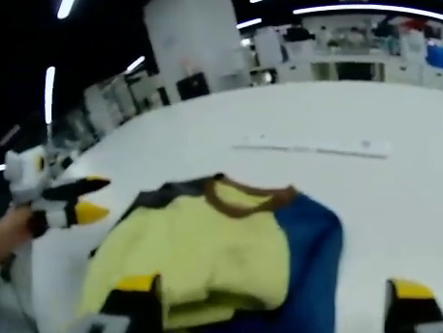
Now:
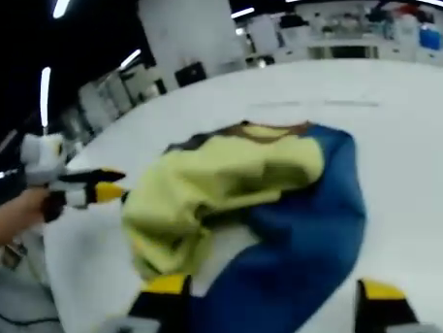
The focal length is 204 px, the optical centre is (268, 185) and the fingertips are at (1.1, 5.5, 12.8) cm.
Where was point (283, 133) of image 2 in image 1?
[259, 203]
